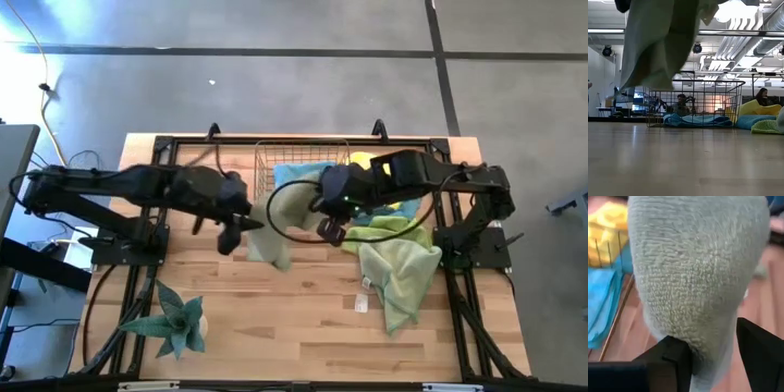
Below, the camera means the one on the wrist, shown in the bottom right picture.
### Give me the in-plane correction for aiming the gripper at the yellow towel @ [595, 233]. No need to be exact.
Left by 0.27 m, up by 0.05 m

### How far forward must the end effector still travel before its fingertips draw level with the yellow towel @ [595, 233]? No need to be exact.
Approx. 0.34 m

